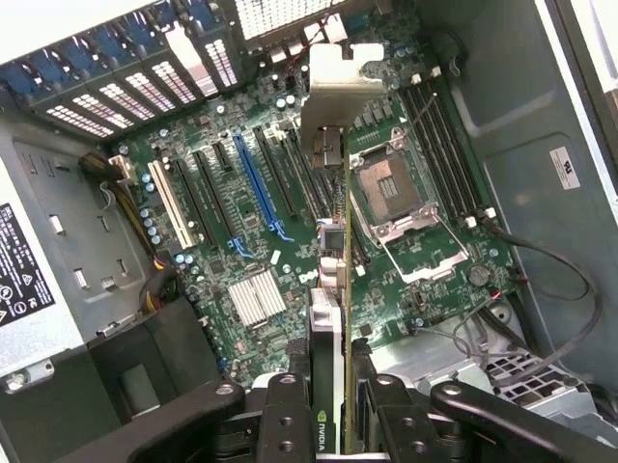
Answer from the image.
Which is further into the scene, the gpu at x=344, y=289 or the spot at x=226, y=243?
spot at x=226, y=243
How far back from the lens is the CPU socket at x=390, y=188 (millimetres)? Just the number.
368
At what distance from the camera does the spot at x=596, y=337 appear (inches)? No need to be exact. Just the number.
12
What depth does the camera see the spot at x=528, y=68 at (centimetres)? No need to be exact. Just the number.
26
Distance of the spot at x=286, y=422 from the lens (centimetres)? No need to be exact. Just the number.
8
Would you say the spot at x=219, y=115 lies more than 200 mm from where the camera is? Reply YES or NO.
YES
